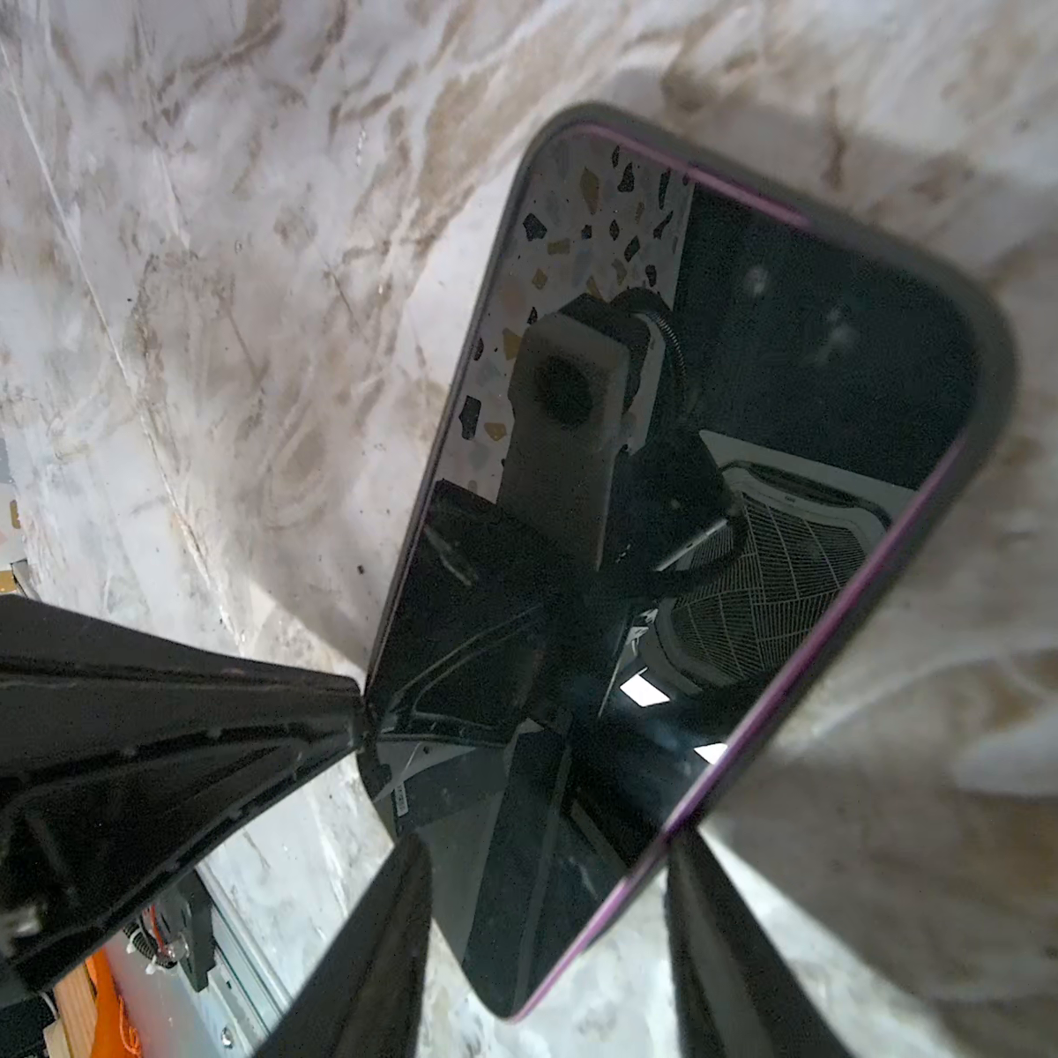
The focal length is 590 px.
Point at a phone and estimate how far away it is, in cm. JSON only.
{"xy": [733, 387], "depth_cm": 7.9}
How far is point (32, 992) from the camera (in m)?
0.119
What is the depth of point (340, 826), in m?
0.196
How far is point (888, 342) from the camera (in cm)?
6.8
